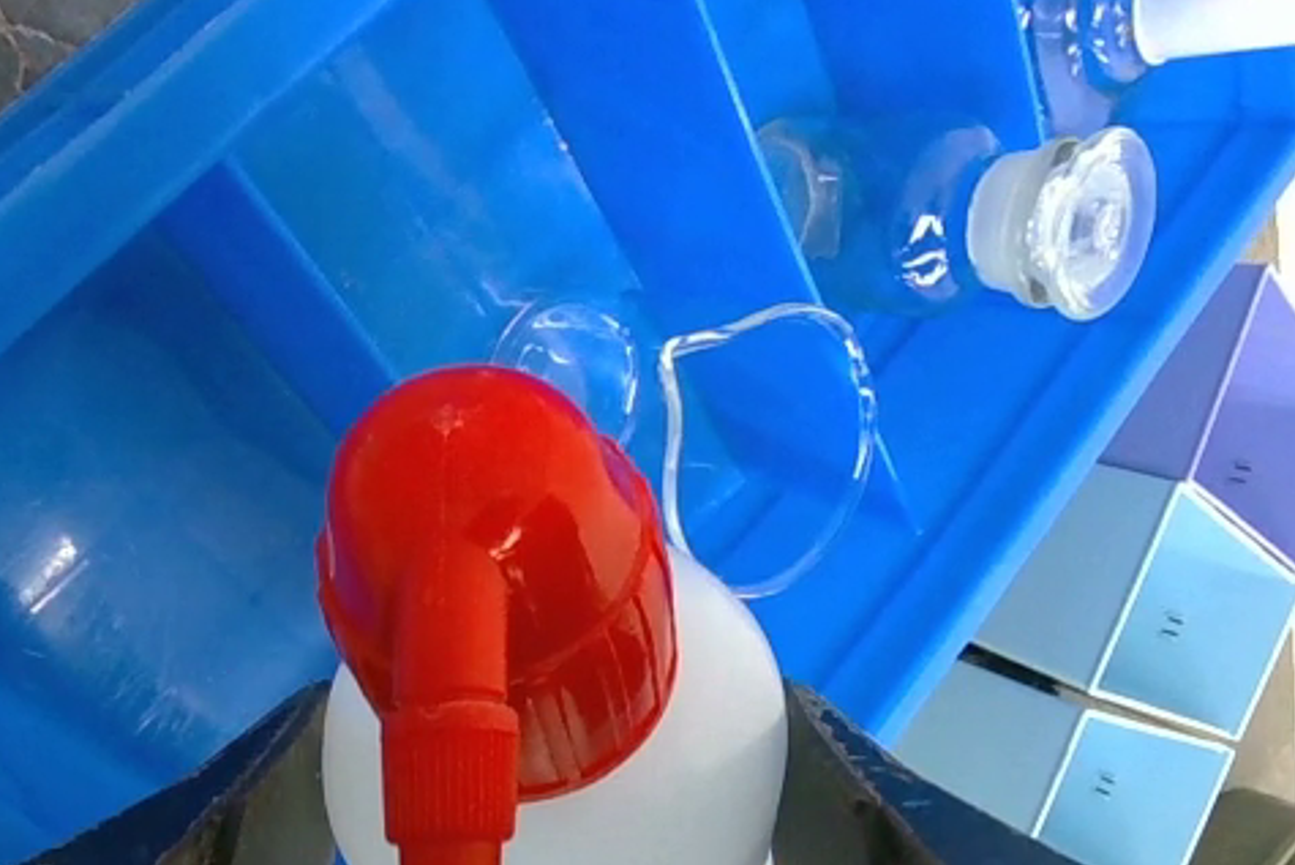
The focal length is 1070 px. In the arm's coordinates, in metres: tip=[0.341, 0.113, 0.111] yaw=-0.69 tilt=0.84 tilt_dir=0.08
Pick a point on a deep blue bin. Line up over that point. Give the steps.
Deep blue bin: at (4, 467)
Spot straight below the gripper: (266, 539)
Gap right in the picture ≈ -0.046 m
Gap up in the picture ≈ 0.023 m
Picture right, in the arm's axes = (cos(yaw), sin(yaw)) = (cos(-0.69), sin(-0.69)) = (0.771, -0.637)
Picture up, in the arm's axes = (-sin(yaw), cos(yaw)) = (0.637, 0.771)
Move = gap right × picture right + gap up × picture up = -0.046 × (0.771, -0.637) + 0.023 × (0.637, 0.771) = (-0.021, 0.047) m
Goal = tip + move = (0.341, 0.113) + (-0.021, 0.047) = (0.320, 0.160) m
Distance to move = √((-0.021)² + 0.047²) = 0.051 m
Lined up already (within 0.02 m)? 0.051 ≥ 0.02, so no
